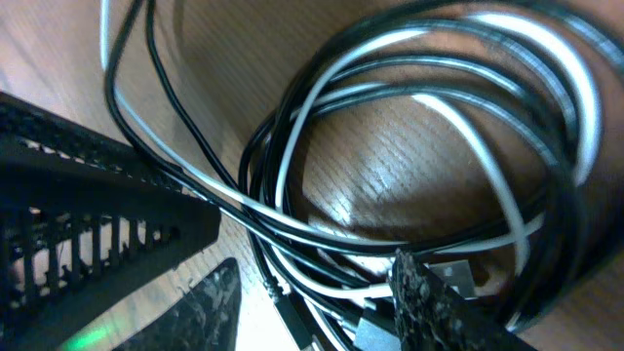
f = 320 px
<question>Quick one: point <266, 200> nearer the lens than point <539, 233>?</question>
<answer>no</answer>
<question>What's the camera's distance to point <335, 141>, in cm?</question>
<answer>12.5</answer>
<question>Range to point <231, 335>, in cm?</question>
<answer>9.5</answer>
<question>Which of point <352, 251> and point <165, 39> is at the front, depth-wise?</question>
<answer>point <352, 251></answer>
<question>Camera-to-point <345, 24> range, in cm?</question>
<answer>12.0</answer>
